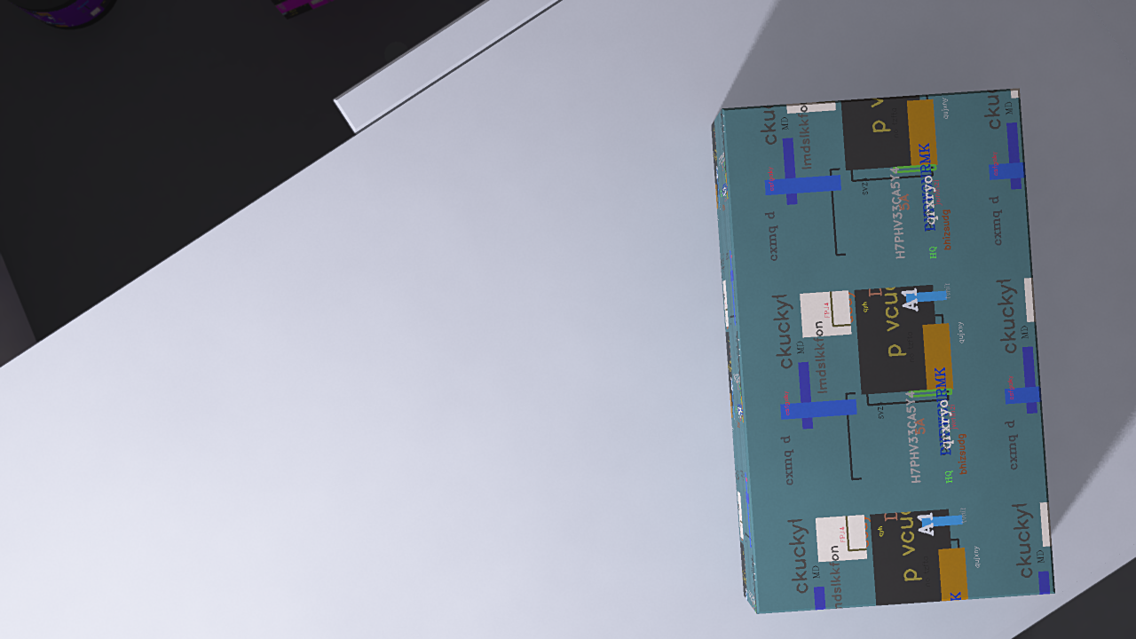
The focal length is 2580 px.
Quick check: how far is the box near <882, 351> from point <993, 77>? Answer: 12.5 cm
Tell me the distance from the camera to point <336, 130>. Answer: 150.9 cm
What's the distance to the box near <882, 351> from the camera position? Answer: 83.7 cm
Work out how far point <993, 77> is from the camera's viewpoint. Answer: 90.3 cm
